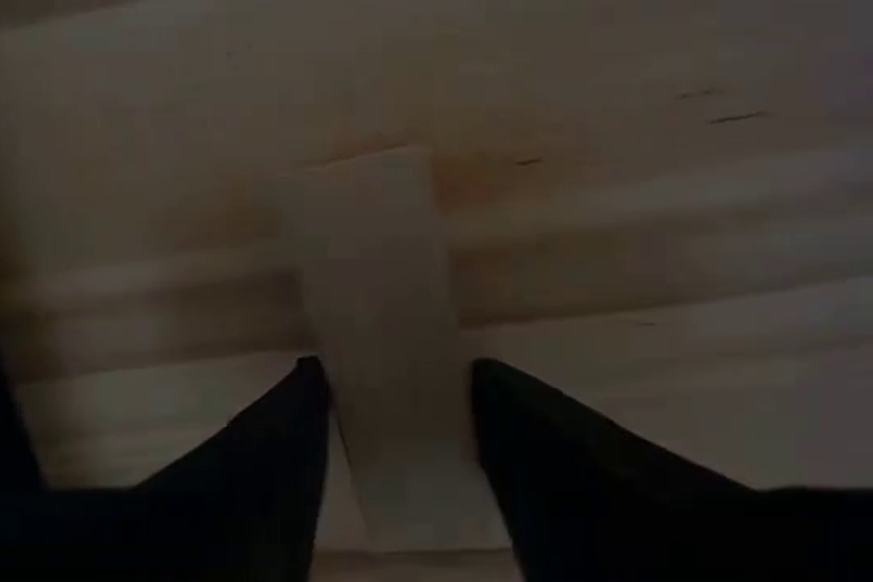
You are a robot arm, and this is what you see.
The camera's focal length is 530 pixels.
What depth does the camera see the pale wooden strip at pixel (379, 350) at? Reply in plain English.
The z-distance from the camera to the pale wooden strip at pixel (379, 350) is 9.6 cm.
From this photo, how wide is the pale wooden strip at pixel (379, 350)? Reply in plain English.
The real width of the pale wooden strip at pixel (379, 350) is roughly 2.5 cm.
